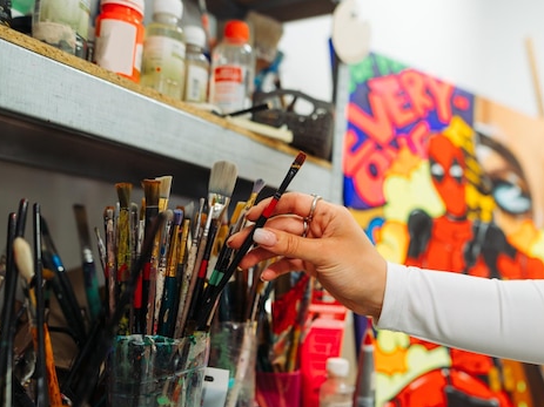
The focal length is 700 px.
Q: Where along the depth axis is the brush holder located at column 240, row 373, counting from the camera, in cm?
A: Its depth is about 75.8 cm.
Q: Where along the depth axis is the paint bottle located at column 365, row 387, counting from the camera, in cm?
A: Its depth is about 96.2 cm.
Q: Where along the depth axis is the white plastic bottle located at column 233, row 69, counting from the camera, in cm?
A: Its depth is about 90.8 cm.
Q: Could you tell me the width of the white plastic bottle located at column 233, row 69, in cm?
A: 5.6 cm or so.
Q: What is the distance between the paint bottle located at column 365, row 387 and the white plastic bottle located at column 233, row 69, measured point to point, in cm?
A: Approximately 46.0 cm.
